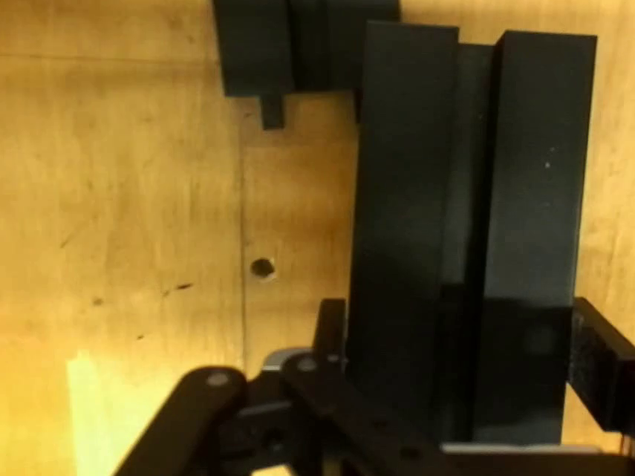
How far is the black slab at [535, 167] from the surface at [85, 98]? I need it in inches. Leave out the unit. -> 6.5
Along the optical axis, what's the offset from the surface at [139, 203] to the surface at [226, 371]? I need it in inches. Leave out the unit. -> -4.2
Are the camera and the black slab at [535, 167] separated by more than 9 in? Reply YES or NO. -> NO
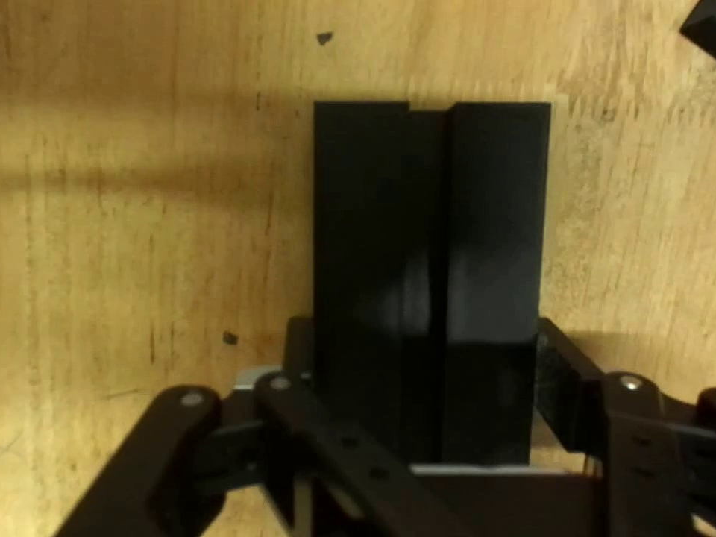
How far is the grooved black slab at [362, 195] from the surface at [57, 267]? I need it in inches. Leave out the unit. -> 3.7
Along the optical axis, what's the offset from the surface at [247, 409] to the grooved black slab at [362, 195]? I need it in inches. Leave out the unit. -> 1.0
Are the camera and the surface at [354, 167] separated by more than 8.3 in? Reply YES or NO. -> NO
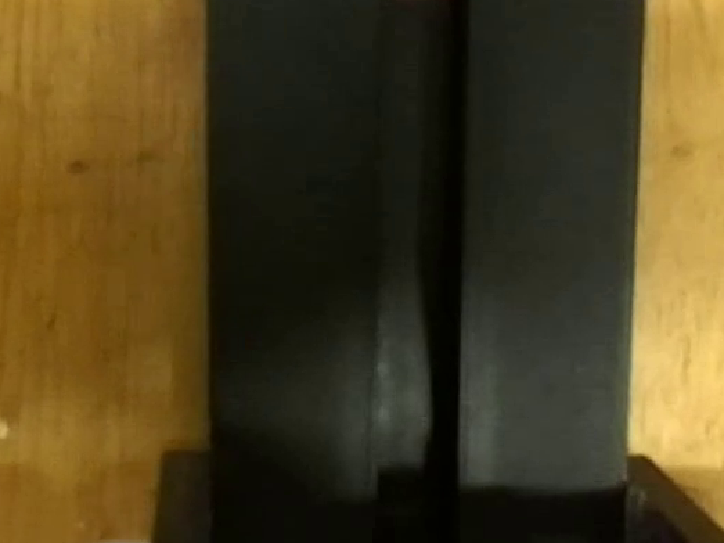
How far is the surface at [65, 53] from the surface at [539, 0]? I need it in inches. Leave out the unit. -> 2.8
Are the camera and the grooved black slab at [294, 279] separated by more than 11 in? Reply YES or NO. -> NO
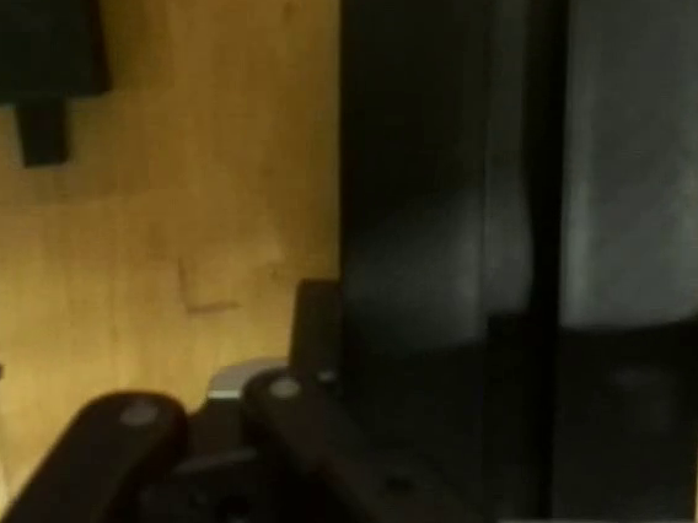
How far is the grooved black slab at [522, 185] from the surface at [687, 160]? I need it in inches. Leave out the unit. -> 1.1
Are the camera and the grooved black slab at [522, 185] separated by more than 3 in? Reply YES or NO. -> YES
